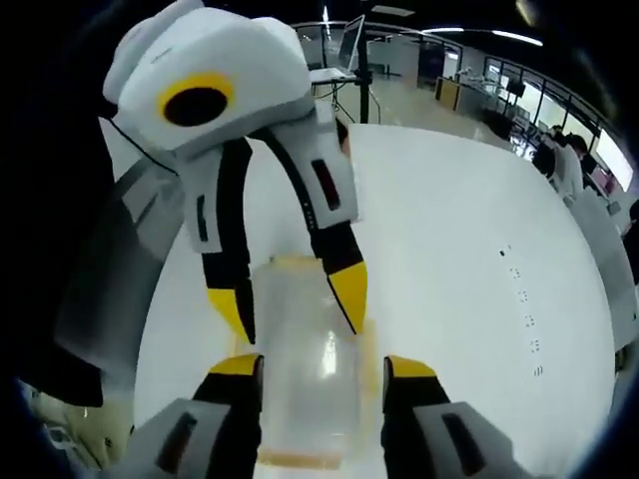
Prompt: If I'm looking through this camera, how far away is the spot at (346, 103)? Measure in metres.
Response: Roughly 2.492m from the viewpoint.

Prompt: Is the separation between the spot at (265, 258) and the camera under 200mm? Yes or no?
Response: No.

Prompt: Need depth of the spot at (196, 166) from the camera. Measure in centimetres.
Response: 9.4cm.

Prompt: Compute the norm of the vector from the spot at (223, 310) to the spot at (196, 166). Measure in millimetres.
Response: About 89mm apart.

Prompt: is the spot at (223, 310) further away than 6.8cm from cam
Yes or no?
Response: Yes.

